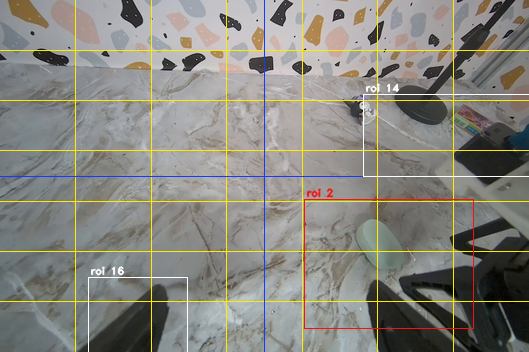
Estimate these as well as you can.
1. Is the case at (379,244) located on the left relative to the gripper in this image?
nope
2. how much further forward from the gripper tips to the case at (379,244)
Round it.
14 cm
